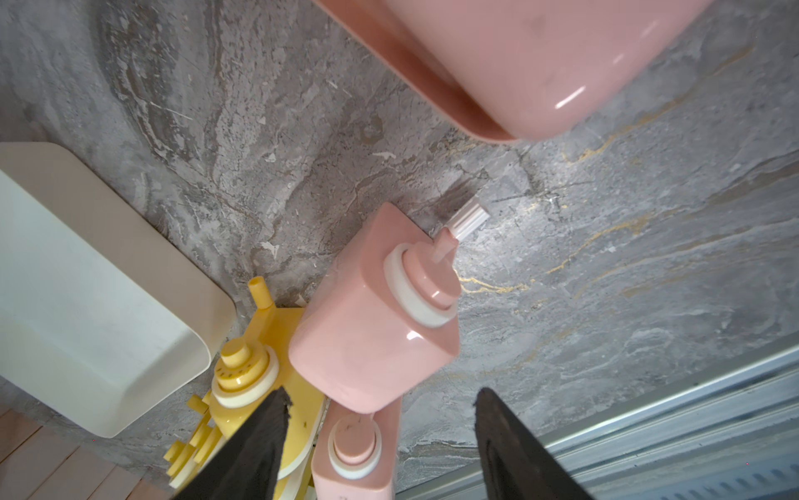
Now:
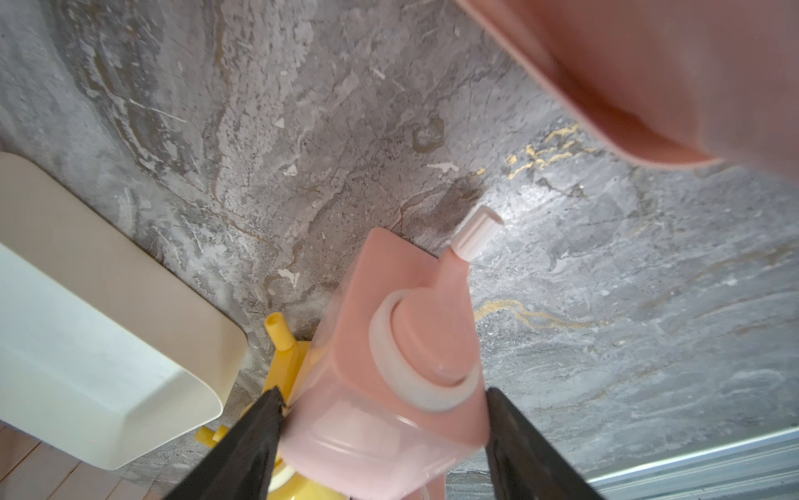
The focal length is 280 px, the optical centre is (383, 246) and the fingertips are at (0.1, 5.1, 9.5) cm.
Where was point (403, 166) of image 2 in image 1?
[355, 154]
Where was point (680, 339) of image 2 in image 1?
[584, 301]
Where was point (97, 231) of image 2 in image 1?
[117, 207]
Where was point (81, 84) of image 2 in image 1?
[114, 90]
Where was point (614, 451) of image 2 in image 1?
[553, 415]
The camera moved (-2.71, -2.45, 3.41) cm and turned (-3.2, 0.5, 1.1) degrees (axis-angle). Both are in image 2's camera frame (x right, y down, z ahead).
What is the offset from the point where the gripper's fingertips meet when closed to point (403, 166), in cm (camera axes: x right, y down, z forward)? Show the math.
Match in image 1: (355, 154)
Lens distortion: small
With the camera's turn undone = (355, 154) rotated by (3.2, -0.5, -1.1) degrees = (350, 137)
Shift in x = 350 − 403 = -53 px
Pixels from centre = 350 − 383 = -33 px
Depth = (focal length × move right − pixels from centre × move ahead) / shift = (280 × (-2.71) − (-33) × 3.41) / (-53) = (-758.8 − (-112.53)) / (-53) = -646.27 / (-53) = 12.2 cm
Right of the camera ≈ 0.9 cm
Down from the camera ≈ -3.3 cm
From the fingertips = (right, down, depth) − fingertips = (0.9, -3.3, 12.2) − (0.1, 5.1, 9.5) = (0.8, -8.4, 2.7) cm
Would the fingertips close on that exact spot? no
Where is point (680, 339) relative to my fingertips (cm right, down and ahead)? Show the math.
Match in image 1: (584, 301)
Lens distortion: small
With the camera's turn undone = (584, 301) rotated by (3.2, -0.5, -1.1) degrees = (579, 281)
Shift in x = 579 − 680 = -101 px
Pixels from centre = 579 − 383 = 196 px
Depth = (focal length × move right − pixels from centre × move ahead) / shift = (280 × (-2.71) − 196 × 3.41) / (-101) = (-758.8 − 668.36) / (-101) = -1427.16 / (-101) = 14.1 cm
Right of the camera ≈ 15.1 cm
Down from the camera ≈ 4.4 cm
From the fingertips = (right, down, depth) − fingertips = (15.1, 4.4, 14.1) − (0.1, 5.1, 9.5) = (15.0, -0.7, 4.6) cm
Would the fingertips close on that exact spot? no
